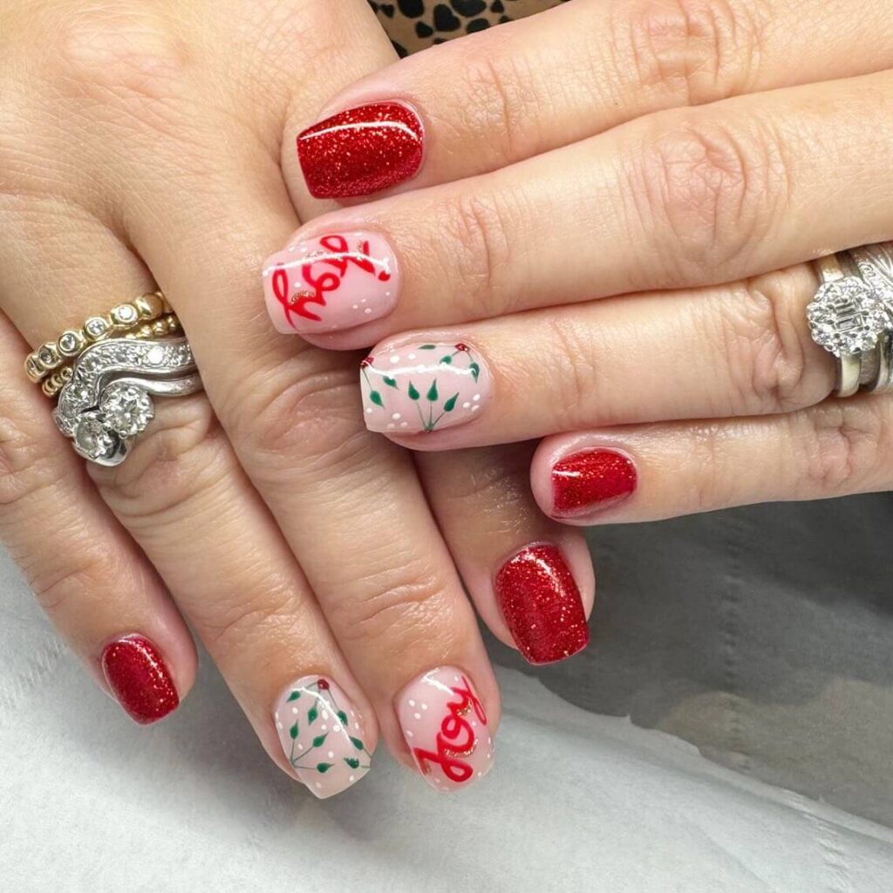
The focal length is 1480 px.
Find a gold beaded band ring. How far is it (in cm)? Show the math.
Location: (95, 334)
Opposite edges: (25, 370), (164, 298)
Apparent size = sqrt((164 - 25)^2 + (370 - 298)^2) = 157 px
Physical size: about 2.0 cm
Depth = focal length * physical size / apparent size = 1480 * 2.0 / 157 = 18.9 cm
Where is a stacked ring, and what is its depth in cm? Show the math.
Location: (114, 376)
Opposite edges: (59, 430), (175, 317)
Apparent size = sqrt((175 - 59)^2 + (430 - 317)^2) = 162 px
Physical size: about 2.1 cm
Depth = focal length * physical size / apparent size = 1480 * 2.1 / 162 = 19.2 cm
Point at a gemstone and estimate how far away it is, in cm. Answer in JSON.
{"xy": [126, 410], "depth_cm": 18.8}
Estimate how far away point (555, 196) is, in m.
0.175
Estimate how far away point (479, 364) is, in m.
0.179
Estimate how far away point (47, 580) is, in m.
0.201
